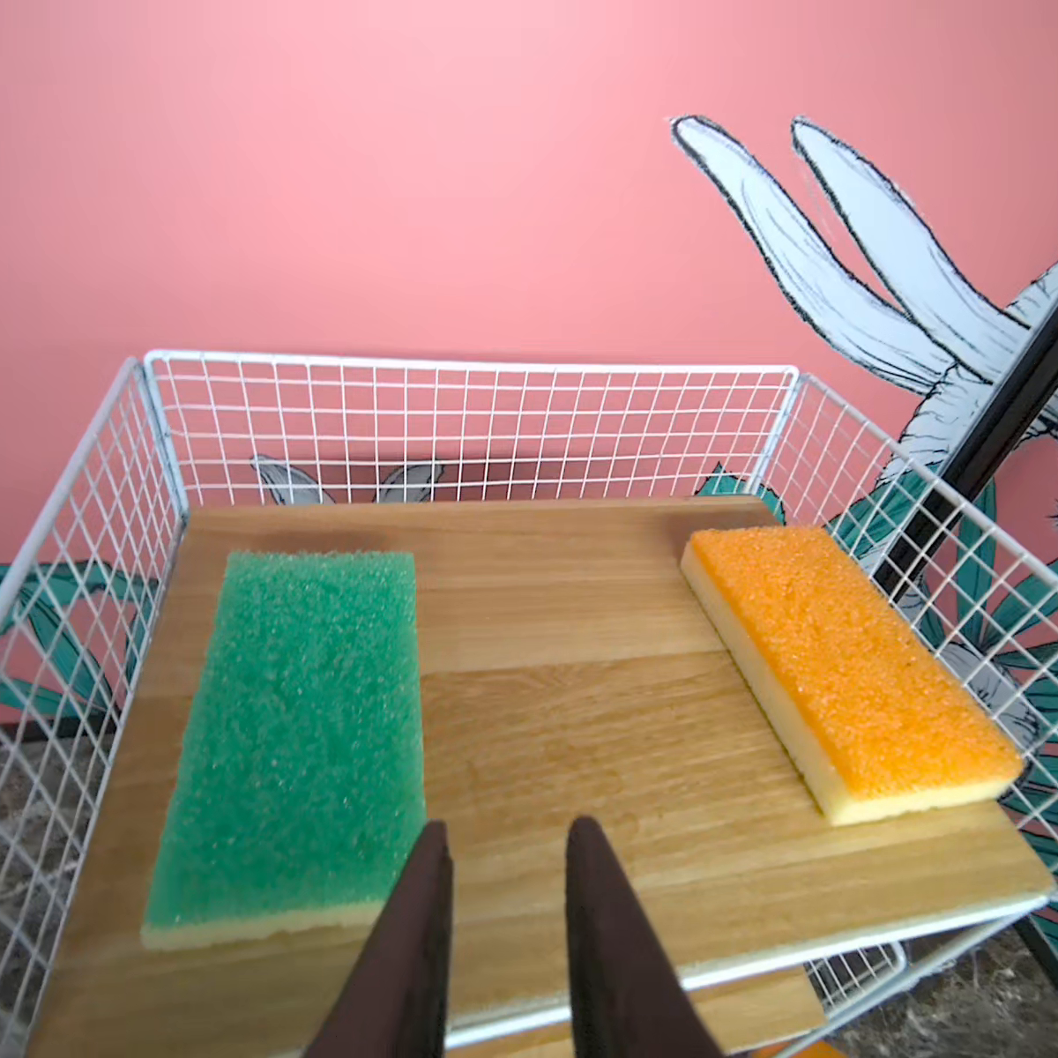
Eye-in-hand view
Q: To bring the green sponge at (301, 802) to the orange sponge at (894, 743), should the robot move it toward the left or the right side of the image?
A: Right
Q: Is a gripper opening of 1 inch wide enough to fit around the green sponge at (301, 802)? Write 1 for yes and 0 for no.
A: 0
